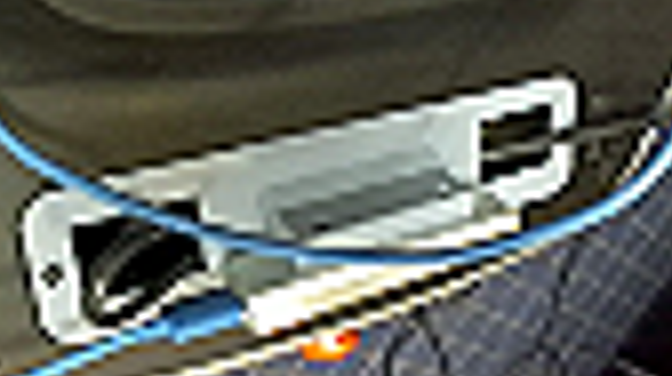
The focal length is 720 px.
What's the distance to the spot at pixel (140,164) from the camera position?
The distance between the lens and the spot at pixel (140,164) is 0.219 metres.

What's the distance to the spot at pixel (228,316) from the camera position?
The distance between the lens and the spot at pixel (228,316) is 0.223 metres.

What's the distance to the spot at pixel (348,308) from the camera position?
The distance between the lens and the spot at pixel (348,308) is 0.276 metres.

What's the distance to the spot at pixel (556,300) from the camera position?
The distance between the lens and the spot at pixel (556,300) is 0.953 metres.

